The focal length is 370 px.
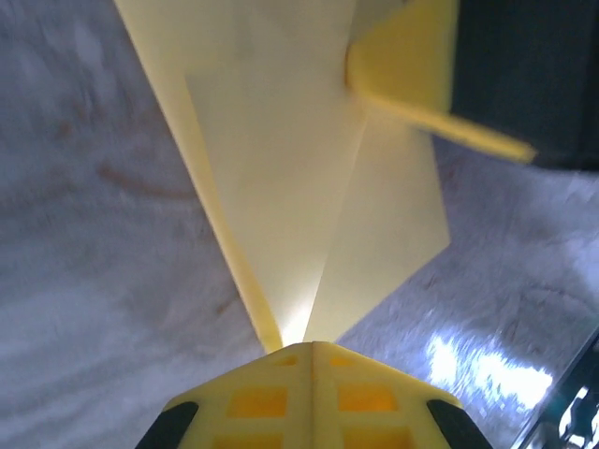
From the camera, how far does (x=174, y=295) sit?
0.101 meters

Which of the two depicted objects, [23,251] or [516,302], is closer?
[23,251]

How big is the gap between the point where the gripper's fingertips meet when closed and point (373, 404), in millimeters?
25

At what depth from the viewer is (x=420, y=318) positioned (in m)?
0.164

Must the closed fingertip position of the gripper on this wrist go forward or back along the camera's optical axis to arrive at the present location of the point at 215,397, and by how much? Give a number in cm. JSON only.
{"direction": "back", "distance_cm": 2.7}

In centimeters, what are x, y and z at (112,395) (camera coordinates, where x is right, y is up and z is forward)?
(-5.0, -4.5, 9.5)

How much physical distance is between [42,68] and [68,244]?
0.039 metres

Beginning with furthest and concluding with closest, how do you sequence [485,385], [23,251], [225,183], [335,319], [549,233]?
[549,233] → [485,385] → [335,319] → [225,183] → [23,251]

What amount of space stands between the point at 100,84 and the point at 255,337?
0.083 metres

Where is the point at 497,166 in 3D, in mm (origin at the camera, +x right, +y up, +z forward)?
(97, 30, 183)

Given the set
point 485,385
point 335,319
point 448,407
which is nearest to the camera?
point 448,407

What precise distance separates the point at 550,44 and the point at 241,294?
0.105 metres

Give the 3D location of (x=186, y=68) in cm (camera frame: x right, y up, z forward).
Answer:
(-3.1, 4.1, 9.5)

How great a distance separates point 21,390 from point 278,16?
11.8 centimetres

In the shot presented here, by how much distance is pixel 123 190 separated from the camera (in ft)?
0.298

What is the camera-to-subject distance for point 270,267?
0.117 meters

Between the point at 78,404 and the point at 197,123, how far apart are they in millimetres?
78

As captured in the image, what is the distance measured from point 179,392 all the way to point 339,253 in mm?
67

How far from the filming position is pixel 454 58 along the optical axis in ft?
0.303

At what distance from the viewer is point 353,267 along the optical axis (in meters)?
0.137

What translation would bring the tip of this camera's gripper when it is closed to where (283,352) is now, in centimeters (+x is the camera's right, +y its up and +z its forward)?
(-0.6, 0.6, -0.9)

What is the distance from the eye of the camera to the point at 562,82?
8.9 centimetres

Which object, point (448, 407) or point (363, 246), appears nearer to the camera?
point (448, 407)

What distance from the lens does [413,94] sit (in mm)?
101

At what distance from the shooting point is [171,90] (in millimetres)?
94

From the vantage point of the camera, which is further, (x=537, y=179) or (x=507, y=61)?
(x=537, y=179)

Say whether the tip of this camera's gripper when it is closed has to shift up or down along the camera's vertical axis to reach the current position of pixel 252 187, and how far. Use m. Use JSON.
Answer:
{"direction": "up", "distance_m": 0.046}
